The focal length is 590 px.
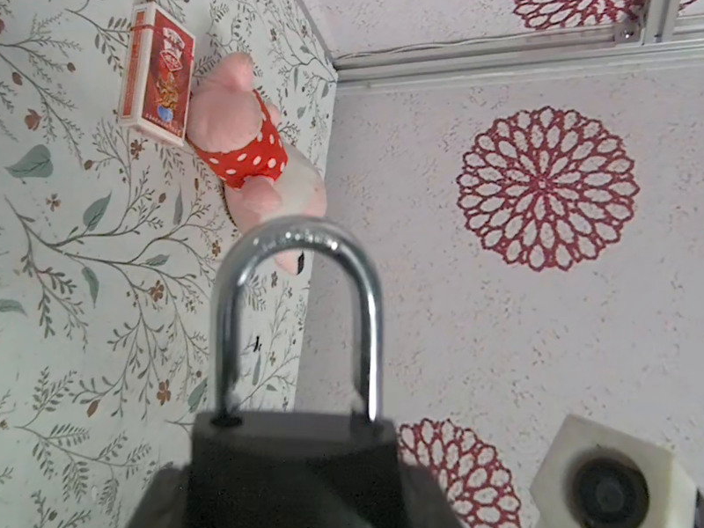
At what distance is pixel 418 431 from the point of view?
730 millimetres

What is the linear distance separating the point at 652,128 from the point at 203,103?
0.558 metres

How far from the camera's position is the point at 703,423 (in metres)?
0.651

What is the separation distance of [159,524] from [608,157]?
0.756 meters

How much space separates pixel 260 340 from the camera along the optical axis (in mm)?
632

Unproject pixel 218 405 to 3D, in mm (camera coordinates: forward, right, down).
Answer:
(94, -21, 20)

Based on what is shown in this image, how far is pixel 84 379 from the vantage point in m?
0.391

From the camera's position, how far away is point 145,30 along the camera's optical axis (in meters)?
0.404

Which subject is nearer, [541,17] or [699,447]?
[699,447]

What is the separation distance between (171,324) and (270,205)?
12.2 centimetres

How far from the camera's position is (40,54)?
1.093 ft

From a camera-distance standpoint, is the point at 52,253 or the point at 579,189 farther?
the point at 579,189

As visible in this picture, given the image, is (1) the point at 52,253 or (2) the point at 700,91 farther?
(2) the point at 700,91

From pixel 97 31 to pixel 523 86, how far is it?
59.5cm

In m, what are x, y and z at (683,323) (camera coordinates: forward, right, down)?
(0.677, 0.341, 0.050)

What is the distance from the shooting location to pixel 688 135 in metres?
0.722

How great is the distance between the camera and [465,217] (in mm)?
781
